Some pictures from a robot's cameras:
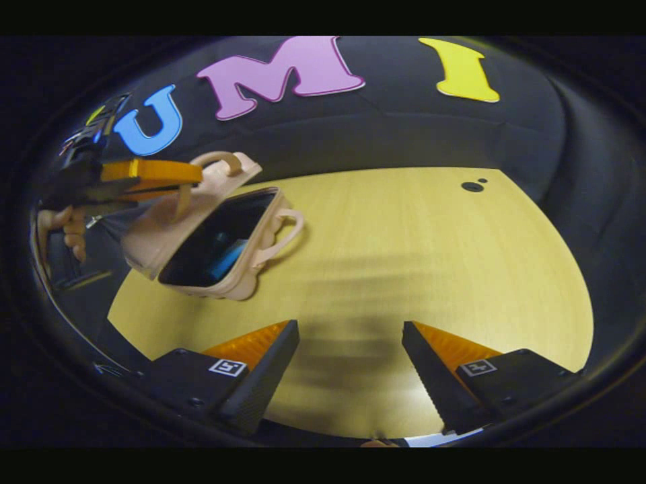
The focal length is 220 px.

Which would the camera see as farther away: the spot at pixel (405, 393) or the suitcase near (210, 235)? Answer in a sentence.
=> That's the suitcase near (210, 235).
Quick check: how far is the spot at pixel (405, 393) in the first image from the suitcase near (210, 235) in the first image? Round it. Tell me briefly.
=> About 21 inches.
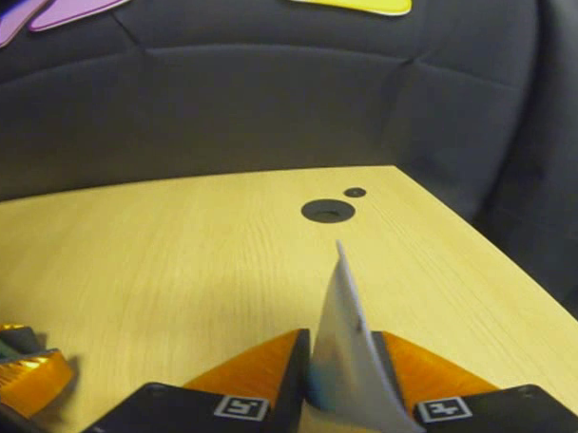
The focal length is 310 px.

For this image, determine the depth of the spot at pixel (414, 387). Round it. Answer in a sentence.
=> Its depth is about 3 inches.
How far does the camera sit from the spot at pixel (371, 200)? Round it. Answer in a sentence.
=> The depth is 14 inches.
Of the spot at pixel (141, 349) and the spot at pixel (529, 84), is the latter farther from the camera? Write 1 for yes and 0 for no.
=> 1
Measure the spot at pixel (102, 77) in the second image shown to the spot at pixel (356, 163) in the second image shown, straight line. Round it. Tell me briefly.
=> Around 16 inches, point to point.
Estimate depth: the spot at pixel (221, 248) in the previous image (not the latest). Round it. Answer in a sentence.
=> I'd estimate 18 inches.
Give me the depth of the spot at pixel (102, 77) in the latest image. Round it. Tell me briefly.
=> Somewhere near 11 inches.
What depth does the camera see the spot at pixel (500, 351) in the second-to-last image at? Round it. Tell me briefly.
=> 7 inches from the camera.
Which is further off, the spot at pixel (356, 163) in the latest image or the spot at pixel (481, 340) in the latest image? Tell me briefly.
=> Probably the spot at pixel (356, 163) in the latest image.
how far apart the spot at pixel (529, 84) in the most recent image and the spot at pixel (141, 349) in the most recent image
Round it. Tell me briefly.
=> Roughly 28 inches in a straight line.
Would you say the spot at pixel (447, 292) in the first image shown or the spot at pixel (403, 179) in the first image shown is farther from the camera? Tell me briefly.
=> The spot at pixel (403, 179) in the first image shown.
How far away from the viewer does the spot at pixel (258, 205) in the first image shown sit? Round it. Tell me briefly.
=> 19 inches or so.
